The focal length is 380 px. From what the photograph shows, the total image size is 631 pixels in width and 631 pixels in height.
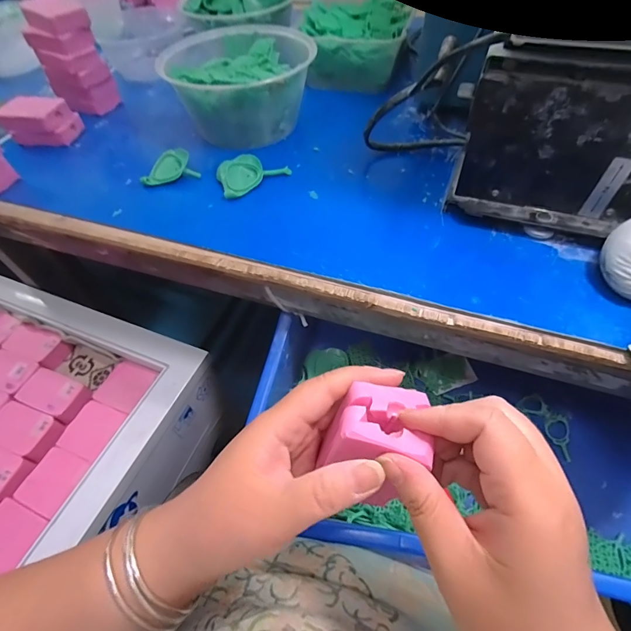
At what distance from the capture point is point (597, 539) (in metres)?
0.31

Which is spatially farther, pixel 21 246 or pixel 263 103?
pixel 21 246

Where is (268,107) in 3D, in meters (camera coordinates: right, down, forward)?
(-0.049, -0.215, 0.392)

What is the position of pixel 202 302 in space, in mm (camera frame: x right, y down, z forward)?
(-390, -46, 1307)

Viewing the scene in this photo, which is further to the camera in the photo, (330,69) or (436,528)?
(330,69)

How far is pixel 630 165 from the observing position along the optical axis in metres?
0.27

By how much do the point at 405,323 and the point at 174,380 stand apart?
0.890 feet

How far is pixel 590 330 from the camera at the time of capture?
0.855 feet

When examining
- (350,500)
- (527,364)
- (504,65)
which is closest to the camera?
(350,500)

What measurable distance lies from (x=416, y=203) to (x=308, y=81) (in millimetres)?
281

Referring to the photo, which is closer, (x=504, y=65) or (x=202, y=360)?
(x=504, y=65)

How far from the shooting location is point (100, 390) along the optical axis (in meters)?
0.46

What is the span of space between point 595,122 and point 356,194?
188 mm

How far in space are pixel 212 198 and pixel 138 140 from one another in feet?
0.56

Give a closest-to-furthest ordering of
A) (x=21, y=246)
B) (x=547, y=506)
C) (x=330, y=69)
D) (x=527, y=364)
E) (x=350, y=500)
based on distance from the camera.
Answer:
(x=547, y=506) < (x=350, y=500) < (x=527, y=364) < (x=330, y=69) < (x=21, y=246)

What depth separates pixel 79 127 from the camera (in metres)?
0.47

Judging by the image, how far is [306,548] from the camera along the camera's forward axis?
27.0 centimetres

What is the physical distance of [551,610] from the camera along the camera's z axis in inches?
5.41

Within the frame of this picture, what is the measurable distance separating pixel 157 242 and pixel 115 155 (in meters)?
0.18

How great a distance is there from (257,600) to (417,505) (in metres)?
0.15

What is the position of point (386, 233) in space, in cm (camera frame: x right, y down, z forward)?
(6.3, -7.2, 33.4)

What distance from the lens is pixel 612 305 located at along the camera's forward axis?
0.895 feet

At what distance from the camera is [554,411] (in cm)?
36.0
